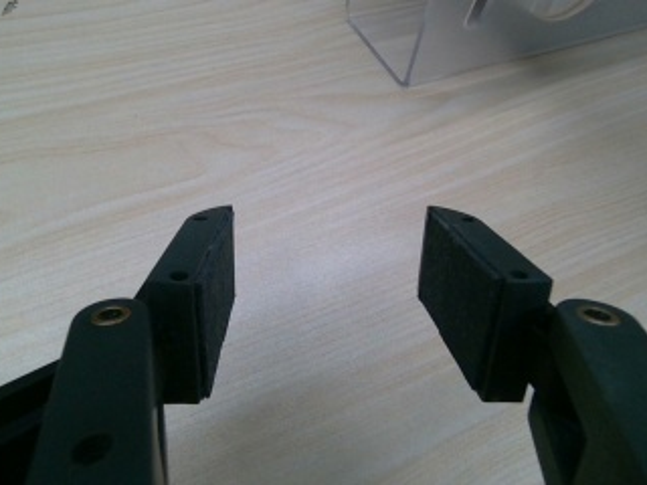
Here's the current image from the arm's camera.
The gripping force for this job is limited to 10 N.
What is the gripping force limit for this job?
10 N
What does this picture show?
A black two-fingered gripper is held over a light wood-grain surface, with a clear plastic object near the top right.
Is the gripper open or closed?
Open
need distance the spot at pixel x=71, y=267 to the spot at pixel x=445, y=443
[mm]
137
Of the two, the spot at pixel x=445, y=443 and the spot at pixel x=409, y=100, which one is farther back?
spot at pixel x=409, y=100
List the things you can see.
Black gripper fingers, wood-grain surface, clear plastic object
